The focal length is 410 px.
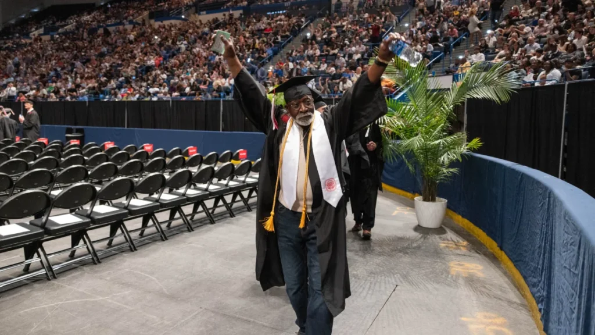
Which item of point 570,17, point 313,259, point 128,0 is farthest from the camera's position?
point 128,0

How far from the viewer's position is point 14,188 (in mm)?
5777

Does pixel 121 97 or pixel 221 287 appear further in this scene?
pixel 121 97

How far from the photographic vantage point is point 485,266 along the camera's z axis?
4.33 m

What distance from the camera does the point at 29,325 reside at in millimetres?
3059

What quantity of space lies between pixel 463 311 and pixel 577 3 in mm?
9171

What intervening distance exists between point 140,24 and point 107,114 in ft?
53.9

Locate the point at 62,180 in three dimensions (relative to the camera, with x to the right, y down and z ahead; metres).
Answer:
(-3.51, 0.19, 6.10)

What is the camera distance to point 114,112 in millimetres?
16469

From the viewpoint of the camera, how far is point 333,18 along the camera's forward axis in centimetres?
1992

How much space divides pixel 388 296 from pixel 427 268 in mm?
911

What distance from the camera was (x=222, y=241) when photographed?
5.24 m

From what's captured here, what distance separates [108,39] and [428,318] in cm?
3132

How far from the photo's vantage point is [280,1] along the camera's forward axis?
25328mm

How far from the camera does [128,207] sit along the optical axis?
16.2 feet

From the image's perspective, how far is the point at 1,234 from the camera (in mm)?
3727

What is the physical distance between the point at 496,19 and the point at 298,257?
1270cm

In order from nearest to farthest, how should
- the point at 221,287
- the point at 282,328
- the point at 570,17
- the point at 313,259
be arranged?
the point at 313,259 < the point at 282,328 < the point at 221,287 < the point at 570,17

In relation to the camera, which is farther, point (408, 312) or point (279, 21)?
point (279, 21)

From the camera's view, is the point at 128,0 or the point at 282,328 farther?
the point at 128,0

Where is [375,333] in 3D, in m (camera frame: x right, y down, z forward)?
(0.56, 1.20, 2.96)

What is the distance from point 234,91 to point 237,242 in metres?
3.00

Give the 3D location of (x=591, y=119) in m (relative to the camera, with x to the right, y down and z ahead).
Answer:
(3.25, -0.53, 4.51)
